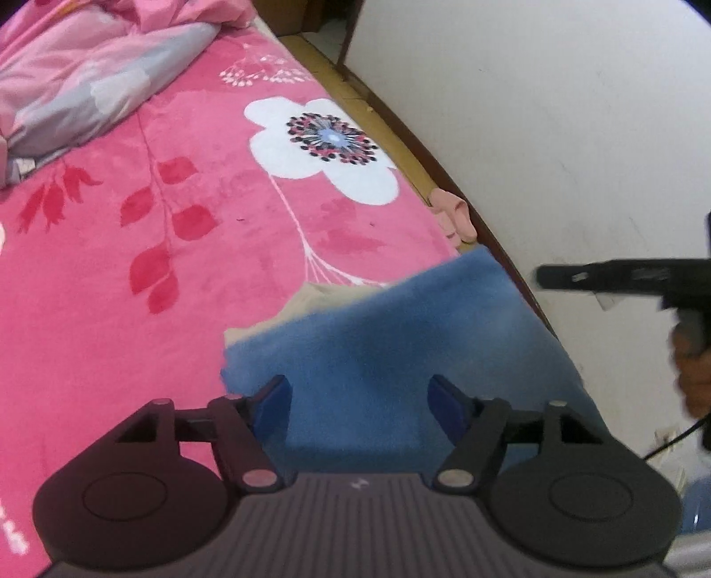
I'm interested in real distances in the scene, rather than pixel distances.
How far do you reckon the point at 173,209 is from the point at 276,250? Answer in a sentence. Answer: I get 120 mm.
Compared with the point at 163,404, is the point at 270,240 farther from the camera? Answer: Yes
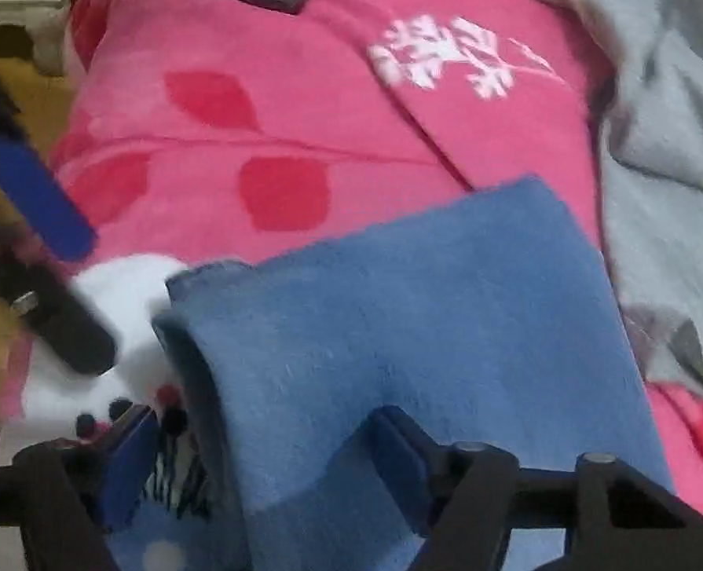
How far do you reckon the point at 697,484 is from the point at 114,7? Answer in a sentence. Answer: I get 480 mm.
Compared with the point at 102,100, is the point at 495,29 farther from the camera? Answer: Yes
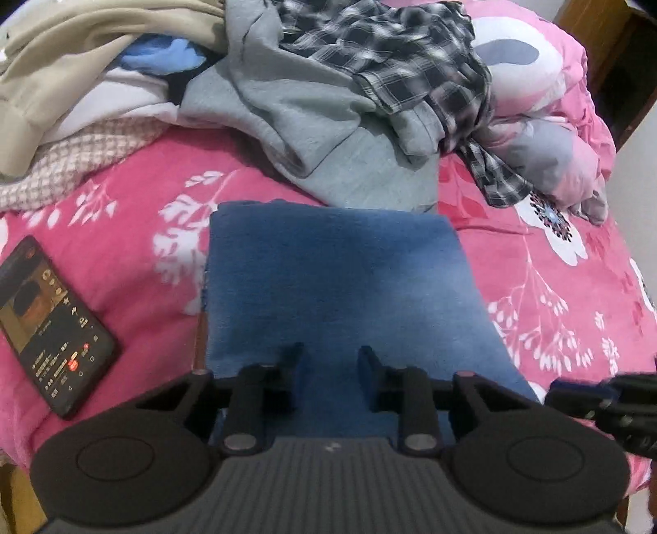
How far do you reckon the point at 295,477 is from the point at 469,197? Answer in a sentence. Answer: I get 464 mm.
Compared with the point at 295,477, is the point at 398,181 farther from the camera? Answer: Yes
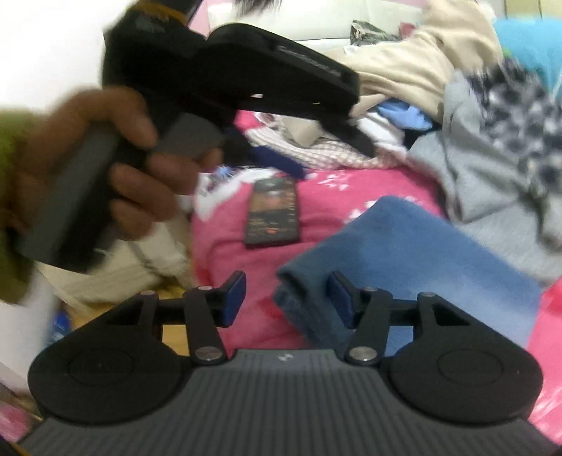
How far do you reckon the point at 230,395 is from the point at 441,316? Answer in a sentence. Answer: I get 76 mm.
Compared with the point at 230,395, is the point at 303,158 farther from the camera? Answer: Yes
